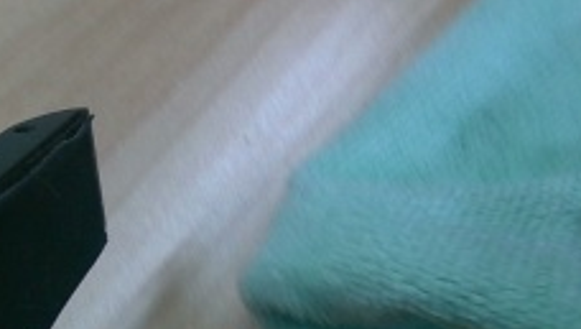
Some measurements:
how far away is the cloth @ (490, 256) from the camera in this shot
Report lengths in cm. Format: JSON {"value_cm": 9.1}
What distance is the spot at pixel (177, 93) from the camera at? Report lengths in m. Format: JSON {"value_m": 0.151}
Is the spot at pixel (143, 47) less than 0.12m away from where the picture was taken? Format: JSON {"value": false}
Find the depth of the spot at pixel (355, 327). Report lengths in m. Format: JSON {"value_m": 0.114}
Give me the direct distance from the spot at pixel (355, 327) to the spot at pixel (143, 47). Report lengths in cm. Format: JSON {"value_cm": 9.5}
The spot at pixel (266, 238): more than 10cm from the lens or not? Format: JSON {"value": true}
